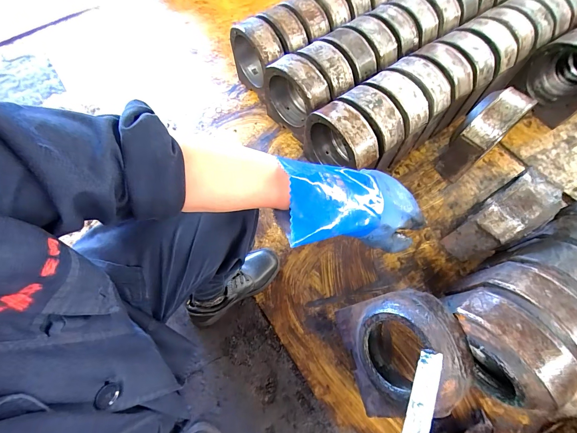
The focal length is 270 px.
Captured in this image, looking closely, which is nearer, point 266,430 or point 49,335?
point 49,335

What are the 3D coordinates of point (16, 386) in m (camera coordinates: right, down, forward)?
(-0.179, 0.112, 0.179)

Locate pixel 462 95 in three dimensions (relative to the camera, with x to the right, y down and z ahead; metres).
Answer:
(0.494, -0.344, 0.770)

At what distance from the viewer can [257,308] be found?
2.363ft

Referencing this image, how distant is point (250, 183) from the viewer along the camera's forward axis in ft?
0.986

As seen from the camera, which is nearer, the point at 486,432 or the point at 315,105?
the point at 486,432

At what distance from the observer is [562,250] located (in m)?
0.546

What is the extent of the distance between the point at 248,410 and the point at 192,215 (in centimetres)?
54.3

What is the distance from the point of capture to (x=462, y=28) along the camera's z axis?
803 mm

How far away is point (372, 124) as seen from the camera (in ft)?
2.267

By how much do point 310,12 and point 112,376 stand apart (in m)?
0.990

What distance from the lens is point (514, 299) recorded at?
0.517 m

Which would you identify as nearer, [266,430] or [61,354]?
[61,354]

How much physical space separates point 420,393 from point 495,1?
3.993 ft

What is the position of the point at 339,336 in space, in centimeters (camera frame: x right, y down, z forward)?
(12.9, 30.4, 68.5)

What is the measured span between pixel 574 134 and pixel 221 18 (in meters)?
1.324

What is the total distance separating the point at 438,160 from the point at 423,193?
12.4 cm

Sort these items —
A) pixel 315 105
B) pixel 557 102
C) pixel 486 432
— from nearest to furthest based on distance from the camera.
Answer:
pixel 486 432, pixel 315 105, pixel 557 102

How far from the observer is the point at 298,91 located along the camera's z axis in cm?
77.0

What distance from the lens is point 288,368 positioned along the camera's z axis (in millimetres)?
666

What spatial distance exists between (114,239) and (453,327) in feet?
1.924

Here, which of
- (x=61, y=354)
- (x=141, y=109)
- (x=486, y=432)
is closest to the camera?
(x=61, y=354)

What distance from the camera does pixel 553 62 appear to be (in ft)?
2.837
